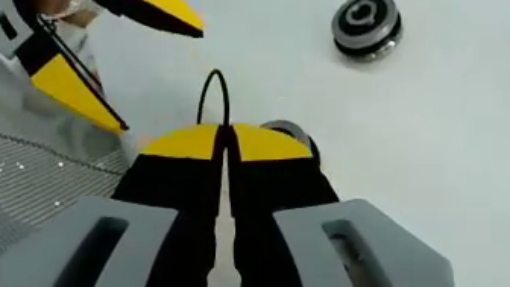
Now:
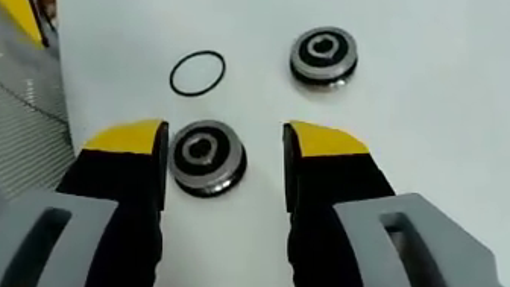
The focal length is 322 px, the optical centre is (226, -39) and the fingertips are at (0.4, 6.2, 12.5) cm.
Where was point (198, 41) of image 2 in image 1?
[237, 52]
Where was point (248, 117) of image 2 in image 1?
[304, 106]
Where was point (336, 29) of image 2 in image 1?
out of view
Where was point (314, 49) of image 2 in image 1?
[354, 18]
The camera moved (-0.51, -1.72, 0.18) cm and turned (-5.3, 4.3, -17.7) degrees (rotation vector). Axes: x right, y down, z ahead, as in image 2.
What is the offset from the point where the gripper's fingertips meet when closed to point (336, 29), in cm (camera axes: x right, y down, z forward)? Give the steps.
Match in image 1: out of view, so can't triangulate
Depth ≈ 19.6 cm
Right of the camera ≈ 7.1 cm
Down from the camera ≈ 4.4 cm
Offset = (right, down, depth) − fingertips = (7.1, 4.4, 19.6) − (0.4, 6.2, 12.5) = (6.7, -1.8, 7.1) cm
Between the fingers? no
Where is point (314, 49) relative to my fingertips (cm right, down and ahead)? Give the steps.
Match in image 1: (354, 18)
Lens distortion: small
With the camera's turn undone = (354, 18) rotated by (5.3, -4.3, 17.7) degrees = (308, 18)
Shift in y = 18 − 49 = -31 px
Pixels from centre = 18 − (-39) = 57 px
Depth = (focal length × move down − pixels from centre × move ahead) ÷ shift = (322 × (-1.72) − 57 × 0.18) ÷ (-31) = (-553.84 − 10.26) ÷ (-31) = -564.1 ÷ (-31) = 18.2 cm
Right of the camera ≈ 5.3 cm
Down from the camera ≈ 5.2 cm
Offset = (right, down, depth) − fingertips = (5.3, 5.2, 18.2) − (0.4, 6.2, 12.5) = (4.9, -1.0, 5.7) cm
Between the fingers? no
